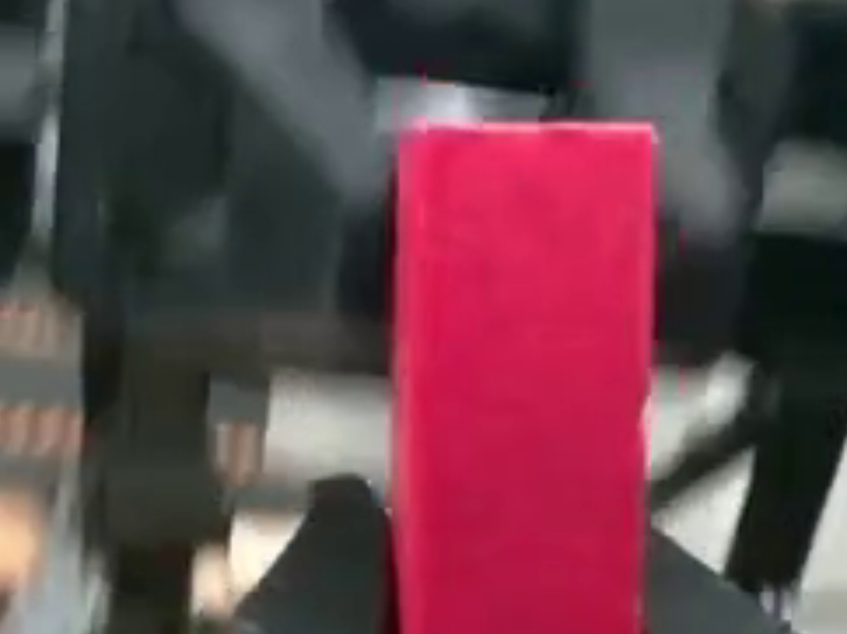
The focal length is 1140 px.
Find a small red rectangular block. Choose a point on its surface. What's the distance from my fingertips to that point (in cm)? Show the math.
Where the fingertips would meet: pixel (485, 534), depth ≈ 11.0 cm
Small red rectangular block: pixel (530, 197), depth ≈ 6.9 cm
Ahead = object depth - fingertip depth = 6.9 - 11.0 = -4.1 cm
Right of the fingertips ≈ -0.1 cm
Down from the fingertips ≈ -2.7 cm
Total distance = √(ahead² + right² + down²) = √((-4.1)² + (-0.1)² + (-2.7)²) = 4.9 cm
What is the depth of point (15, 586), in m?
0.740
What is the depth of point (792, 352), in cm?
18.0
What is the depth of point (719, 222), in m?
0.092
